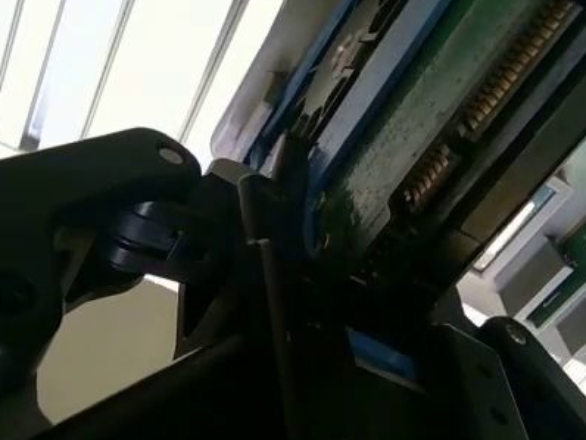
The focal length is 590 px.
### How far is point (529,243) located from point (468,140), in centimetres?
17.2

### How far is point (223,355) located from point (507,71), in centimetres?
6.1

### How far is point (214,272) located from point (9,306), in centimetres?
4.6

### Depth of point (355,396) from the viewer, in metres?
0.077

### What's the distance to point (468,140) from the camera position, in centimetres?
9.5

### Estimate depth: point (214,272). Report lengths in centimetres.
11.2

